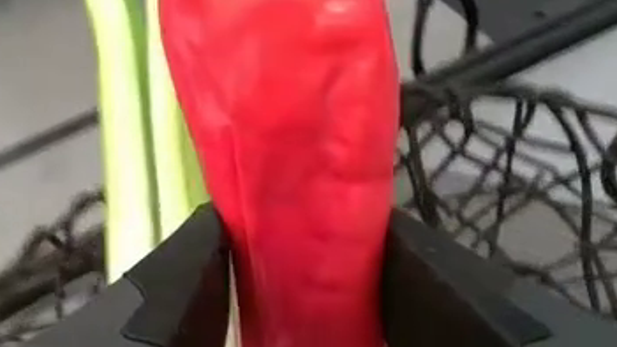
(1) Estimate the extra distance from the camera to point [401, 13] compared with point [233, 111]. I need it in centimetres. Answer in a sentence.
Solution: The depth of point [401, 13] minus the depth of point [233, 111] comes out to 163.7 centimeters.
(2) What depth does the camera see the red carrot-shaped vegetable at [282, 113] at (centimetres)? Answer in a sentence.
Solution: The depth of the red carrot-shaped vegetable at [282, 113] is 8.4 centimeters.
(3) Which object, point [425, 226] or point [20, 115], has more distance to the camera? Answer in a sentence.
Solution: Of the two, point [425, 226] and point [20, 115], the farther is point [20, 115].
(4) Point [156, 316] is it farther from camera than point [318, 303]? Reply YES or NO.
Solution: NO
